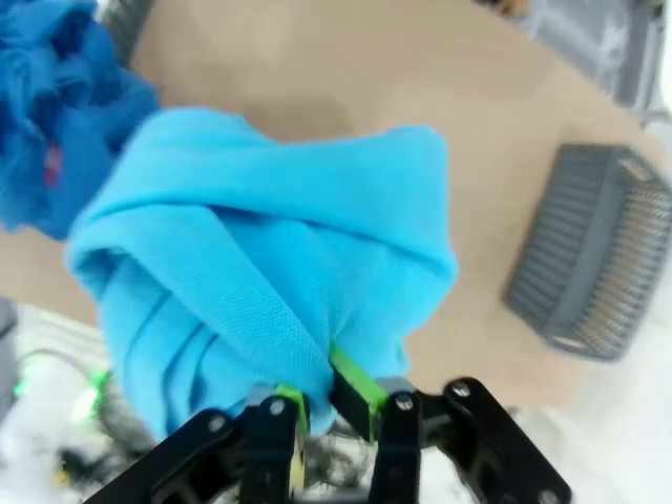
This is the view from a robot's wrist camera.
Depth-wise, the surface at 568,192 exceeds the surface at 61,69 by twenty-three centimetres.
The distance separating the surface at 105,106 and the surface at 568,192 is roughly fifty-seven centimetres.
The Euclidean distance from the surface at 61,69 to the surface at 306,21 measures twenty-eight centimetres.
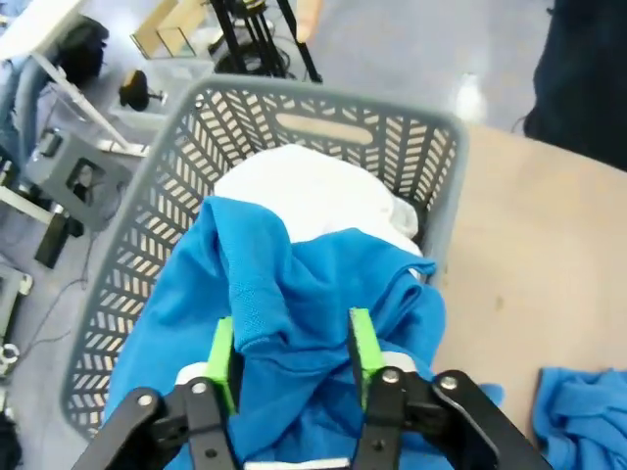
The distance separating the surface at 291,125 and the surface at 612,164 is roughly forty-nine centimetres.
The Euclidean distance from the surface at 481,149 to the surface at 583,116 measures twenty-seven centimetres.
